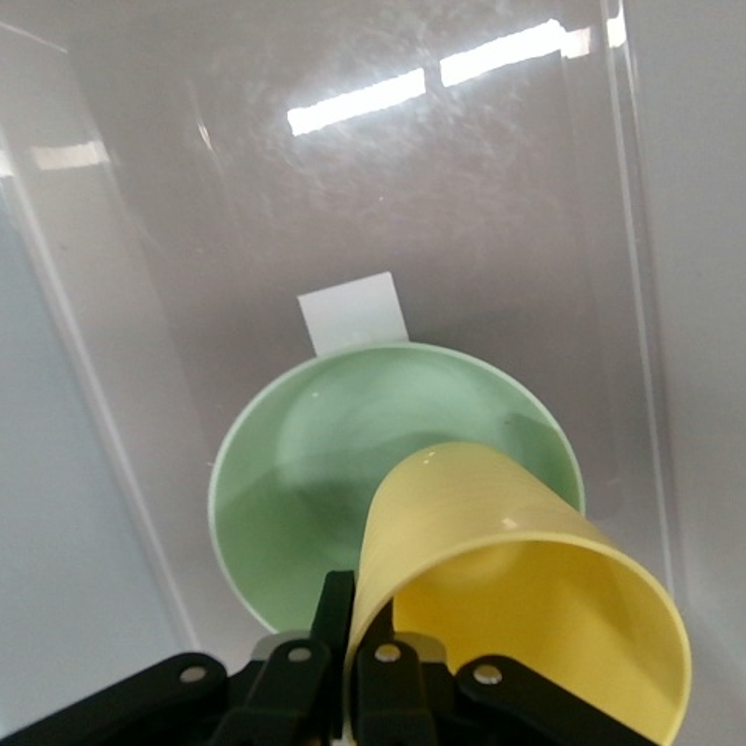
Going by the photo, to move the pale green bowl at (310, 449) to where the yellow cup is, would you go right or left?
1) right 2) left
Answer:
1) right
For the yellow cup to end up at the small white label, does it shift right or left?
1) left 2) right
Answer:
1) left
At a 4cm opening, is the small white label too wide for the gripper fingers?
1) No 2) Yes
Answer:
1) No
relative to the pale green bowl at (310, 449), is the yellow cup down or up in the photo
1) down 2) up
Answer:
1) down
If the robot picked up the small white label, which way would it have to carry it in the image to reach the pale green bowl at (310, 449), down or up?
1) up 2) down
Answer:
2) down
